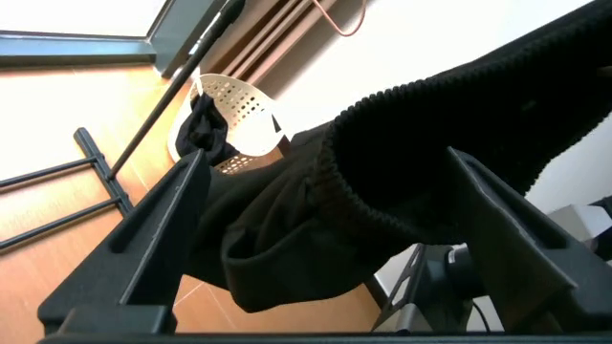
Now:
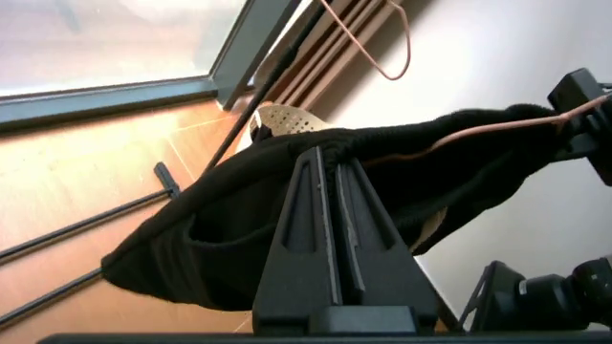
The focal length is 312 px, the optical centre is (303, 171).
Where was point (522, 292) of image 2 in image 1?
[451, 261]
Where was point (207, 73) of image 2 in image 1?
[144, 34]
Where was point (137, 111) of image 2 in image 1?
[56, 67]
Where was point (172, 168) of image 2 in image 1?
[97, 135]
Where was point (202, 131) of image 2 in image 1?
[136, 98]
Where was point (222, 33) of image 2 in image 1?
out of view
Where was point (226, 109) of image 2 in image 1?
[164, 77]
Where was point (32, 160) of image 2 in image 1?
out of view
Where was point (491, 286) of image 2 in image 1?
[423, 256]
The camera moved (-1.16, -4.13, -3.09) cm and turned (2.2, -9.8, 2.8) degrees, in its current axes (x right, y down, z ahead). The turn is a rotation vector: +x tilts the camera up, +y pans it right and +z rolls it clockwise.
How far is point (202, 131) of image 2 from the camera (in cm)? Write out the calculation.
Match in image 1: (136, 98)
Lens distortion: small
Without the rotation = (136, 98) rotated by (-2.2, 9.8, -2.8) degrees = (198, 122)
Parallax in y = 122 - 131 = -9 px, too small to triangulate
Depth by eye ≈ 146.7 cm
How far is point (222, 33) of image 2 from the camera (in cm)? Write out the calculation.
Match in image 1: out of view, so can't triangulate
Depth by eye ≈ 140.8 cm
